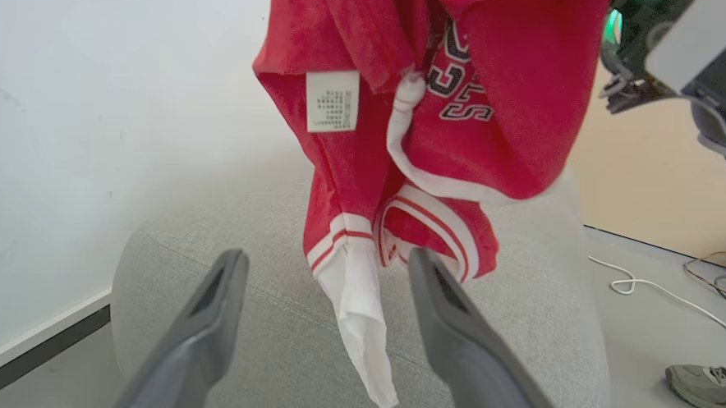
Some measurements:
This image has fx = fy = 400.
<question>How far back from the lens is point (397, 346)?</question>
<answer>Around 358 millimetres</answer>
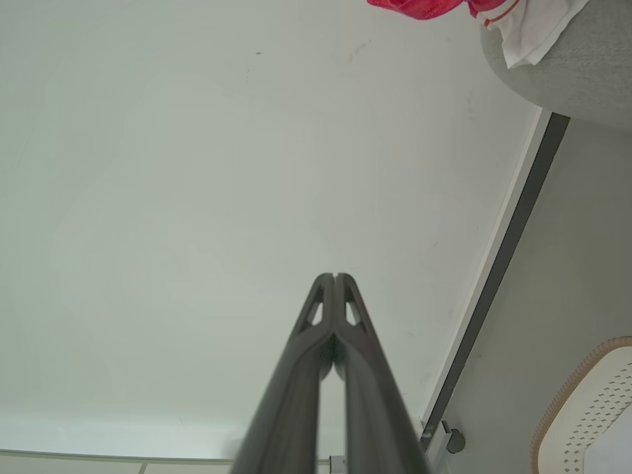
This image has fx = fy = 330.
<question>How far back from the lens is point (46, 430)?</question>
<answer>Around 1027 millimetres</answer>
